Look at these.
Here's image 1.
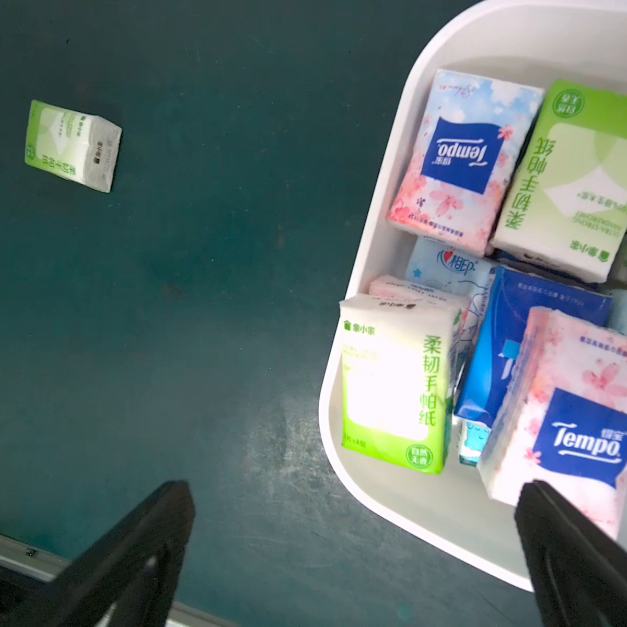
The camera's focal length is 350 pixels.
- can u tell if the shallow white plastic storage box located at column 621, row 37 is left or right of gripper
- right
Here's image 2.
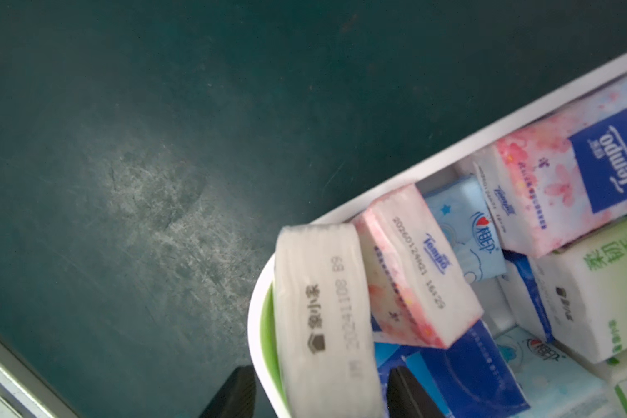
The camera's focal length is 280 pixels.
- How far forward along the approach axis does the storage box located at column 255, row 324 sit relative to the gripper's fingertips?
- about 0.8 in
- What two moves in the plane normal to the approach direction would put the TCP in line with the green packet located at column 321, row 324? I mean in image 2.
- left 0.1 in; up 1.0 in
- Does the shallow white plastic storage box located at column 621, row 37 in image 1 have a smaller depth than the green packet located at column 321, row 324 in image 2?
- no
